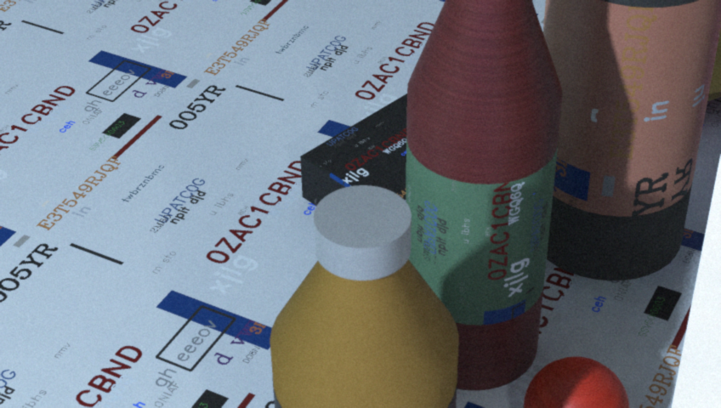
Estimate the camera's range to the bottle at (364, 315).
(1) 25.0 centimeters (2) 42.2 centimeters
(2) 42.2 centimeters
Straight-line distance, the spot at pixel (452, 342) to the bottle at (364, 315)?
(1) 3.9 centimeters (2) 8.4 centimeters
(1) 3.9 centimeters
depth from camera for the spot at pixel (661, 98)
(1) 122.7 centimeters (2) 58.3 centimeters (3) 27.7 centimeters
(2) 58.3 centimeters
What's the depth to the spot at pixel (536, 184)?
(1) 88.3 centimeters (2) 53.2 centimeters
(2) 53.2 centimeters
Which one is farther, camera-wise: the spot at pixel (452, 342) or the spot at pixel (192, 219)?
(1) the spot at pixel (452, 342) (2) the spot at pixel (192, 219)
(2) the spot at pixel (192, 219)
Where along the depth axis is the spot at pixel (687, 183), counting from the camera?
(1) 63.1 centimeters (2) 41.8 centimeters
(1) 63.1 centimeters
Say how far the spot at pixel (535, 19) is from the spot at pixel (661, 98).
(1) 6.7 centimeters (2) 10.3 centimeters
(2) 10.3 centimeters
